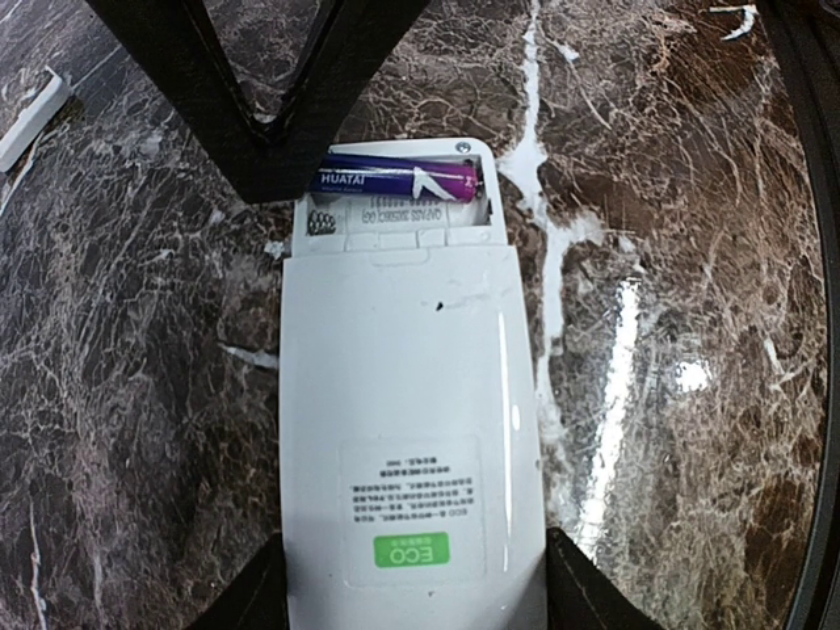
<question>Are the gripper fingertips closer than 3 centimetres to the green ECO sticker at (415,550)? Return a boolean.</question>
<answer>true</answer>
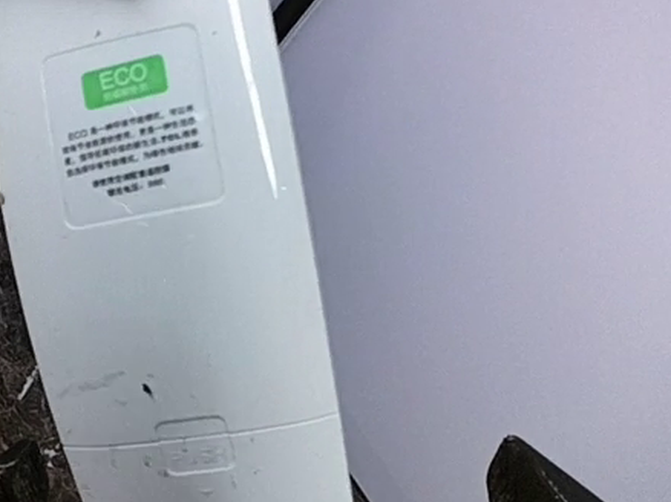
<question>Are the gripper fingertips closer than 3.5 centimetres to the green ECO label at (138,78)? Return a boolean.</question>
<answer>false</answer>
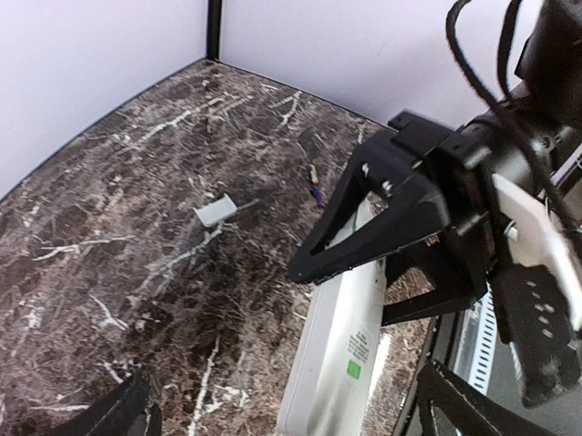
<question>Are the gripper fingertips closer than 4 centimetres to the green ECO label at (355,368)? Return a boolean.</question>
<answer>false</answer>
